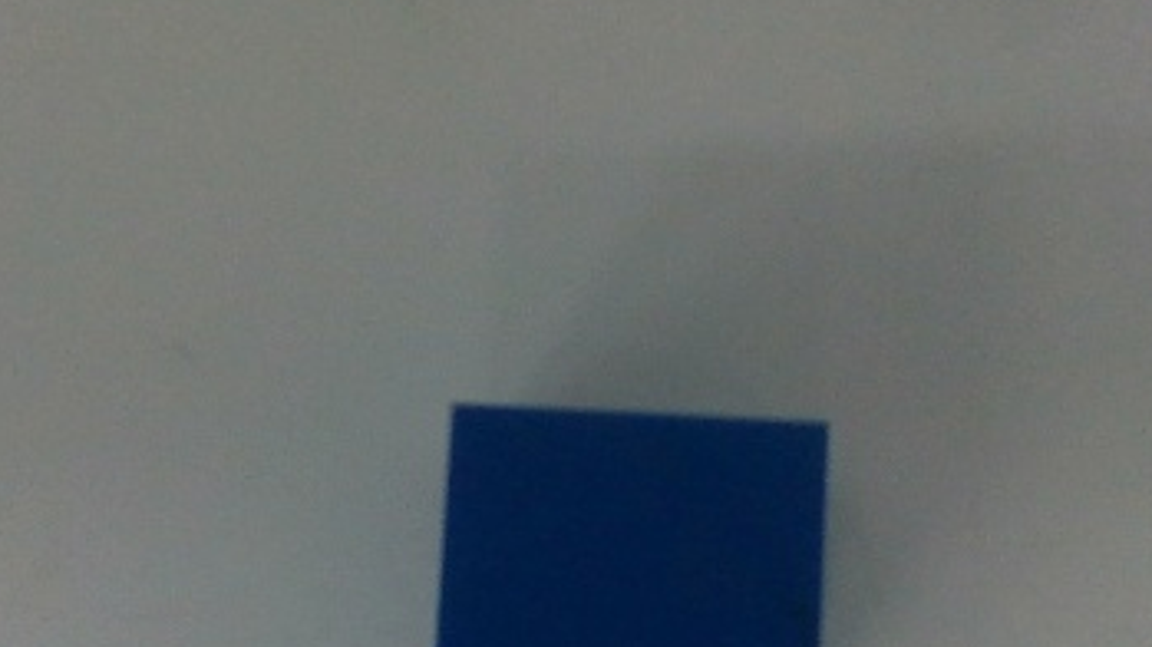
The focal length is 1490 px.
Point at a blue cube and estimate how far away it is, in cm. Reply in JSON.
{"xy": [628, 602], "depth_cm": 18.7}
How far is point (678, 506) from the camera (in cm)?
18.8
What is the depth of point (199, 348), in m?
0.245
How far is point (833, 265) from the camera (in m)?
0.239
